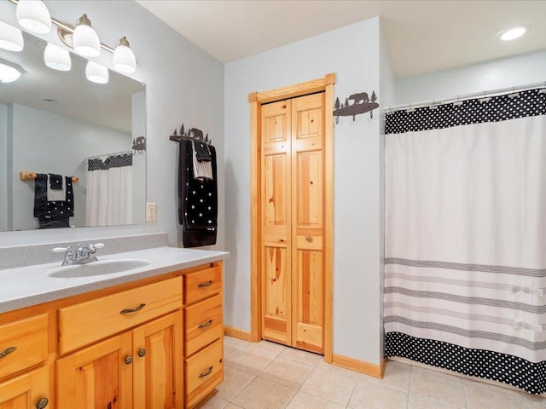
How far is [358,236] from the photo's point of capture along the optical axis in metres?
1.95

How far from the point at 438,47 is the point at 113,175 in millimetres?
2633

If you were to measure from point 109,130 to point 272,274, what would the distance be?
1.58 metres

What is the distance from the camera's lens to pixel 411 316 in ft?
6.41

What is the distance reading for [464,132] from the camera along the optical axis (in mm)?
1801

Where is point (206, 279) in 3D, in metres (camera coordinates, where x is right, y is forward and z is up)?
(-0.37, 1.52, -0.42)

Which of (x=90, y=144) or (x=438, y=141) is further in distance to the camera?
(x=438, y=141)

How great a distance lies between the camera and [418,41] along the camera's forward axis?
217cm

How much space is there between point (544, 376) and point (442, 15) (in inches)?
91.9

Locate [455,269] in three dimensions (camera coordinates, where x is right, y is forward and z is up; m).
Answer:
(1.21, 1.82, -0.43)

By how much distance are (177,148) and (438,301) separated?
2121 millimetres

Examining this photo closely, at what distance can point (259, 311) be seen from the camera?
2375mm

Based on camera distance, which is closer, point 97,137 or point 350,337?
point 97,137

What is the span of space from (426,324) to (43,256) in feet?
7.58

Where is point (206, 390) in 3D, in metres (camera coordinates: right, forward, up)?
(-0.37, 1.53, -1.03)

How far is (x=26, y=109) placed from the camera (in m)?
1.29

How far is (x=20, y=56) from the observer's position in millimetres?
1271

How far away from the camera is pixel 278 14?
1.87 metres

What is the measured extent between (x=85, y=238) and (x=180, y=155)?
0.79 meters

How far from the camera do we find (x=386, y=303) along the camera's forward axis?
2023 millimetres

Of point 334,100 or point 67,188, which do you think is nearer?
point 67,188
